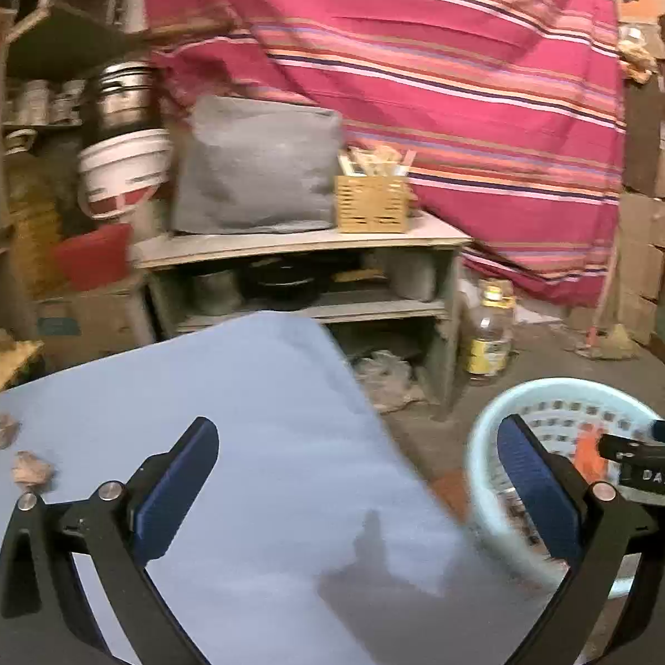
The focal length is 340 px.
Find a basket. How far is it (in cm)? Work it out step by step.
Location: (372, 205)
Edges: (336, 204), (409, 204)
Size in pixels = 409 - 336 = 73 px
Actual size ≈ 16.2 cm
Depth = focal length × actual size / size in pixels = 340 × 16.2 / 73 = 75.5 cm
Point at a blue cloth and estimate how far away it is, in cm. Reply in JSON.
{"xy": [314, 566], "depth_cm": 19.4}
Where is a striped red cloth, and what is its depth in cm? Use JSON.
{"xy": [492, 75], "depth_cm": 88.9}
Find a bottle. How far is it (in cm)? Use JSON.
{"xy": [492, 320], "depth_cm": 106.5}
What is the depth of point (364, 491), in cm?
25.3
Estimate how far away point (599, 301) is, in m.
1.258
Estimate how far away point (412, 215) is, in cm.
93.7
